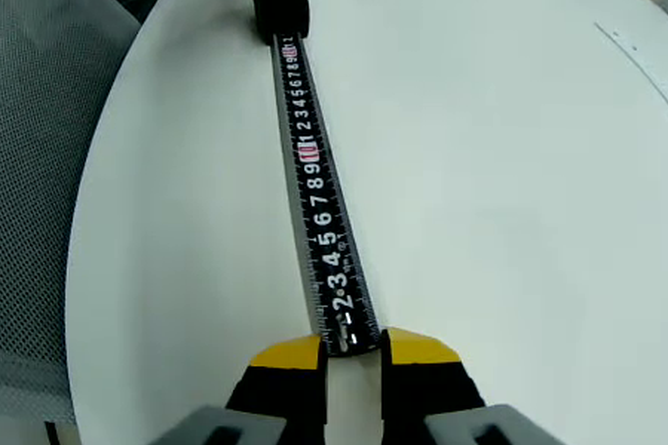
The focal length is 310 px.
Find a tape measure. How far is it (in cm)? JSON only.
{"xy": [337, 288], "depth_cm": 12.6}
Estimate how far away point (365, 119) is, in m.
0.19
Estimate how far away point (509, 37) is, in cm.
24.8
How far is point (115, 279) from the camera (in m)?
0.14
